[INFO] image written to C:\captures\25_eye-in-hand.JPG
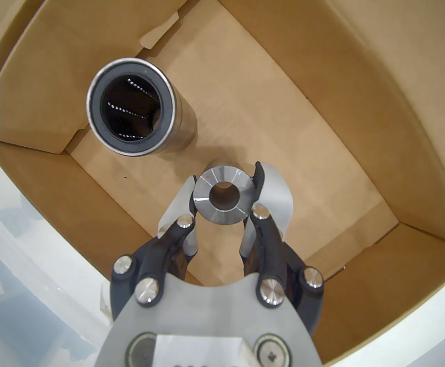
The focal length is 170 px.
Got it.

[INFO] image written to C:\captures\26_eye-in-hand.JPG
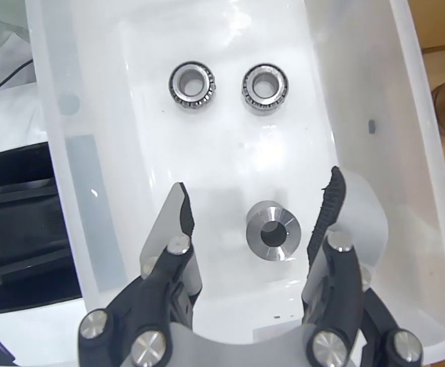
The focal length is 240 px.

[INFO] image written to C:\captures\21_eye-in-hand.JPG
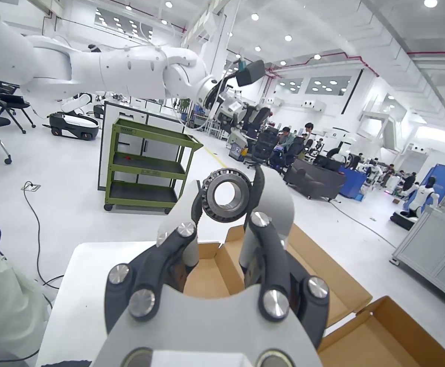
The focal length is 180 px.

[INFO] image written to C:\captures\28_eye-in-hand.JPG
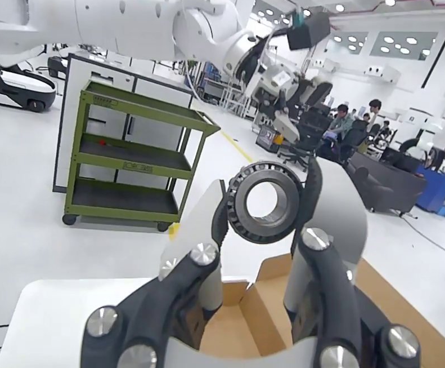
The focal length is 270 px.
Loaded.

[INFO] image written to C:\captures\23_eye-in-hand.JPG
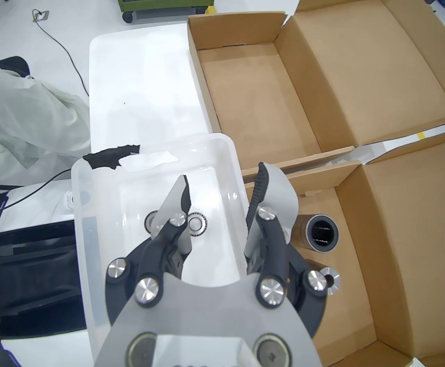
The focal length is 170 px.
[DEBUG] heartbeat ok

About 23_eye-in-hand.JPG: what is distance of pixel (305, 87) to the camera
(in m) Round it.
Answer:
0.33 meters.
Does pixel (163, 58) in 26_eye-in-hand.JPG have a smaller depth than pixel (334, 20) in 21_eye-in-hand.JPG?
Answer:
Yes.
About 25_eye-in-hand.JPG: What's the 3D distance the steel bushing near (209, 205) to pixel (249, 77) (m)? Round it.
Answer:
0.11 meters.
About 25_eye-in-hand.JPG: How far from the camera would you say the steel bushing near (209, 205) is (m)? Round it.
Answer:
0.11 meters.
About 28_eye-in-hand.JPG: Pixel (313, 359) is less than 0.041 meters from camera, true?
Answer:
No.
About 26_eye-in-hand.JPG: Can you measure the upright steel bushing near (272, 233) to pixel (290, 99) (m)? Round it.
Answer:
0.12 meters.
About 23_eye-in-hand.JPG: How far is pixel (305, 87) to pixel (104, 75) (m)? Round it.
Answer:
0.41 meters.
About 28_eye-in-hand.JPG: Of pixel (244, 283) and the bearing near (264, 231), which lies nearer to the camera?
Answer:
The bearing near (264, 231).
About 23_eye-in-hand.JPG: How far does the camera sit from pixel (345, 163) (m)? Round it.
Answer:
0.25 meters.
